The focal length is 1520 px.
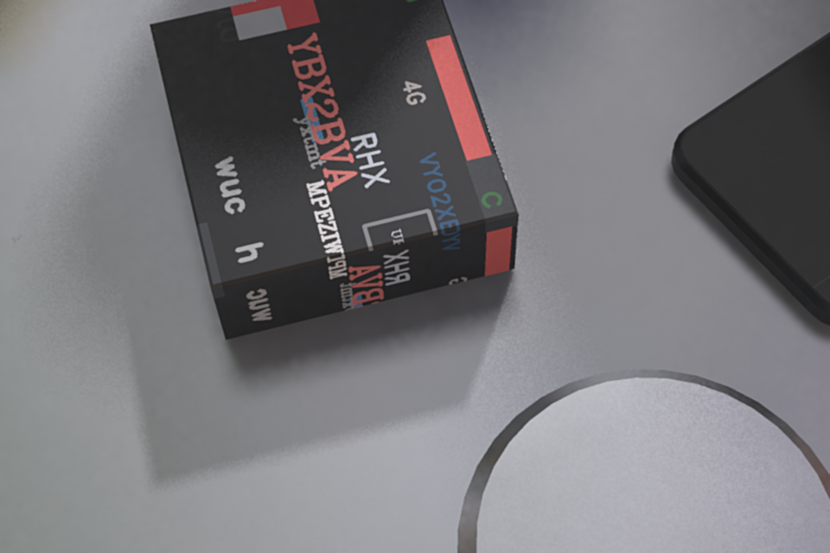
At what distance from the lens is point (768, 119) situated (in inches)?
15.93

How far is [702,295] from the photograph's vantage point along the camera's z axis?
389 mm

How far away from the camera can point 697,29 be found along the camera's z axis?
0.43 meters

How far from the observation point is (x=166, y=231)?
401 mm

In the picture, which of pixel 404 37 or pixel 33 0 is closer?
pixel 404 37

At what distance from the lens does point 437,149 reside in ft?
1.24

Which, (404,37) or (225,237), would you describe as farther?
(404,37)

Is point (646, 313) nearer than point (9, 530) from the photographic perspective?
No

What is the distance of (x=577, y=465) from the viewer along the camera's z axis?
0.33m

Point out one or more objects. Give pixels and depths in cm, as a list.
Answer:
- box (332, 155): 37.7 cm

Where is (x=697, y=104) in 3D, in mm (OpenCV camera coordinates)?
(78, -47, 417)

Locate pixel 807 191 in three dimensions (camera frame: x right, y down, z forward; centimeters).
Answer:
(10.2, -2.2, 39.4)

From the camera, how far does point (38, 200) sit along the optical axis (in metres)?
0.41

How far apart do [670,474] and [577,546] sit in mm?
26

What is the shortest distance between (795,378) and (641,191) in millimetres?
65

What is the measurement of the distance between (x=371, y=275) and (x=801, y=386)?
0.361 ft

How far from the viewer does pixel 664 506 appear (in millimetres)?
325

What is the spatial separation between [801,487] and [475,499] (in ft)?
0.23
